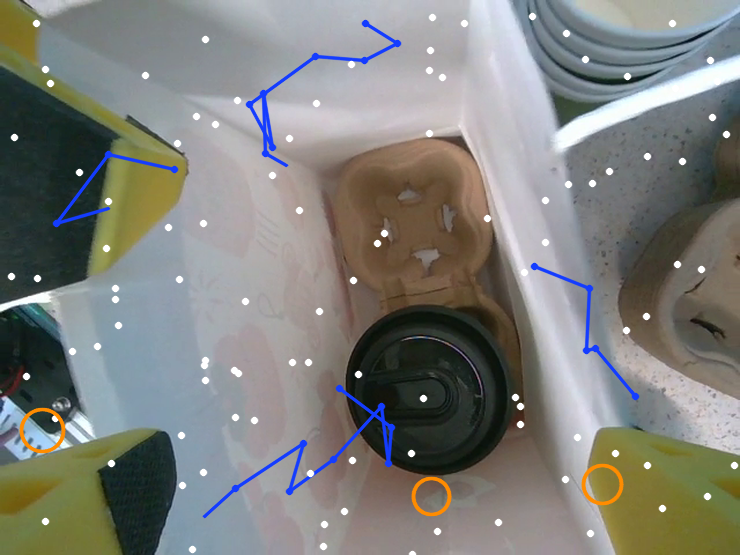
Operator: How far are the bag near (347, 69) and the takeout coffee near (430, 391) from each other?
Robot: About 6.0 inches.
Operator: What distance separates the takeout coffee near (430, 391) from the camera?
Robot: About 9.0 inches.
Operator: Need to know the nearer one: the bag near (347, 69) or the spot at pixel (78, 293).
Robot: The spot at pixel (78, 293).
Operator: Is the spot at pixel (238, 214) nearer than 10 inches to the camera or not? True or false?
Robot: True.
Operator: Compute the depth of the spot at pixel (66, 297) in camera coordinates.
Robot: About 4.4 inches.
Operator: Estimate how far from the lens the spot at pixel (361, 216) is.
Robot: About 13.4 inches.
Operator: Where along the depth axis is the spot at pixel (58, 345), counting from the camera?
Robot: About 16.4 inches.
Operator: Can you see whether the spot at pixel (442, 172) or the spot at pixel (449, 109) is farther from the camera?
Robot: The spot at pixel (442, 172).
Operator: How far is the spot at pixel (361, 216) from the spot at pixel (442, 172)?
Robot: About 2.6 inches.
